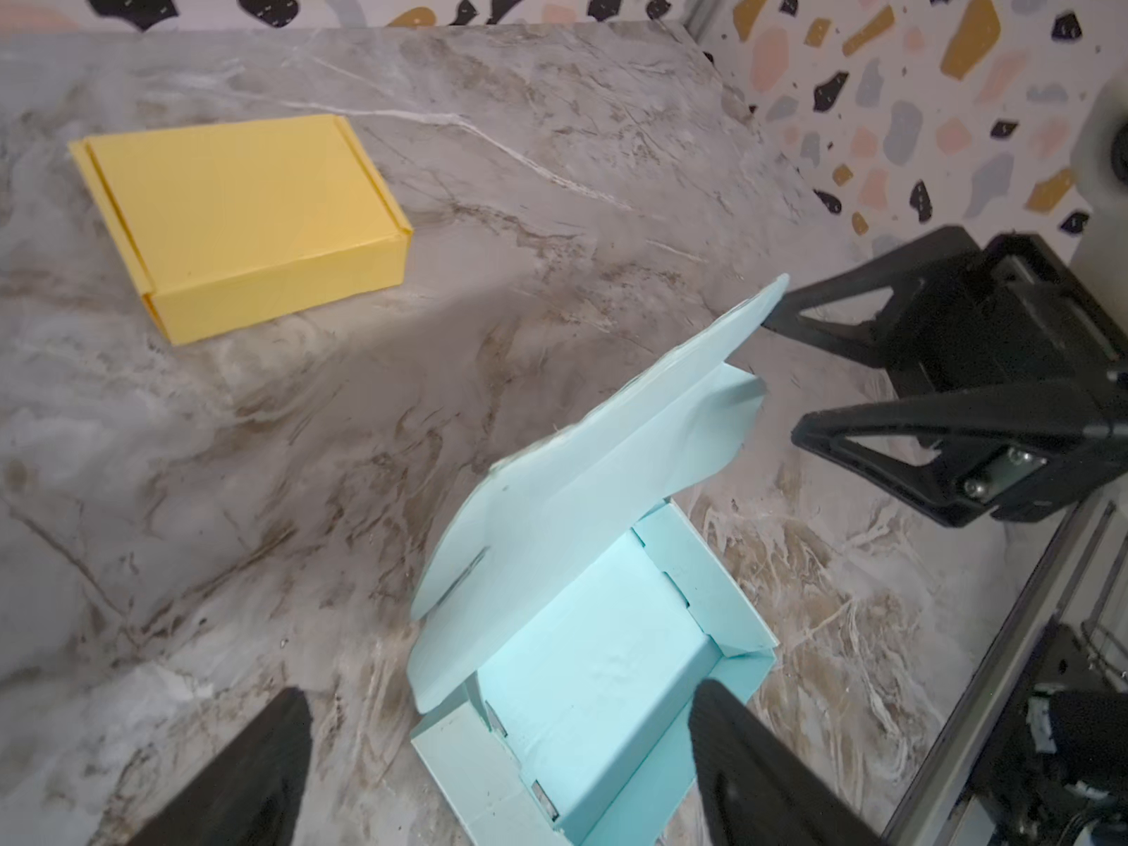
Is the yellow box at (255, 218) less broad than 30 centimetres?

Yes

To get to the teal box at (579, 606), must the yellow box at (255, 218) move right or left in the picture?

Right

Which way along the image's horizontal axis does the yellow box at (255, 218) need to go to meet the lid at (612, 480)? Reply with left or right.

Right

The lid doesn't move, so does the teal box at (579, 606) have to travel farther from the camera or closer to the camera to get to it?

Closer

